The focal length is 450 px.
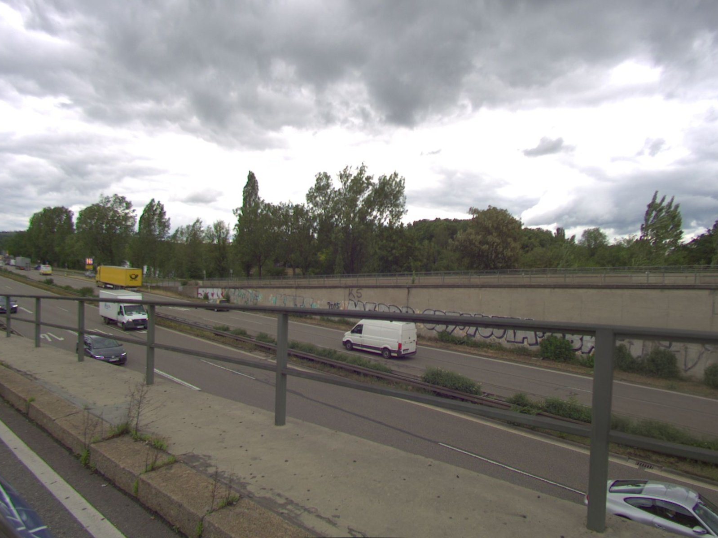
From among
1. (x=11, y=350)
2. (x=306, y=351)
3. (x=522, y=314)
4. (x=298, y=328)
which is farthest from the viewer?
(x=298, y=328)

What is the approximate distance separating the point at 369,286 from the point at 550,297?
17.2 metres

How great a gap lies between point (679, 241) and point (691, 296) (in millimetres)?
18546

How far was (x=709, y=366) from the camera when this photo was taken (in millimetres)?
26586

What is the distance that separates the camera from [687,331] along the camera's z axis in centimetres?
2733

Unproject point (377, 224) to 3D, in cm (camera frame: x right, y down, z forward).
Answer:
(267, -650, 6700)

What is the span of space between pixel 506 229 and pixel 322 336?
2116cm

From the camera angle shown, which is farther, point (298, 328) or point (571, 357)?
point (298, 328)

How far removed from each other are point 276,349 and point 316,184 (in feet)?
129

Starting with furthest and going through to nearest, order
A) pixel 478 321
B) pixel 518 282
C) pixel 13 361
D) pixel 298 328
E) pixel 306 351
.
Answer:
pixel 298 328 → pixel 518 282 → pixel 478 321 → pixel 306 351 → pixel 13 361

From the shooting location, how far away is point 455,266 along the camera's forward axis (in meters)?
58.4

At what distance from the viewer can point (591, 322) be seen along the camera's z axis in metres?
30.8

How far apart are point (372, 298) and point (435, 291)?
23.6ft

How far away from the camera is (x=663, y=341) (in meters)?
28.1

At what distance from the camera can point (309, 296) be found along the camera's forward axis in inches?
1973

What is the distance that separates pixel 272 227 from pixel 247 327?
851 inches

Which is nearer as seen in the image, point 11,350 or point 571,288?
point 11,350

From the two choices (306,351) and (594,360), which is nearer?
(306,351)

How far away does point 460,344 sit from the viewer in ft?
121

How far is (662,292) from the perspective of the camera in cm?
2820

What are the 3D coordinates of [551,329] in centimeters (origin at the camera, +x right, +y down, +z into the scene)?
(1393, 426, 3254)

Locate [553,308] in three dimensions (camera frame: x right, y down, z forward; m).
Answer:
(14.09, 2.76, 32.46)

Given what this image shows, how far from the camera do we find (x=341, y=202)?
2799 inches
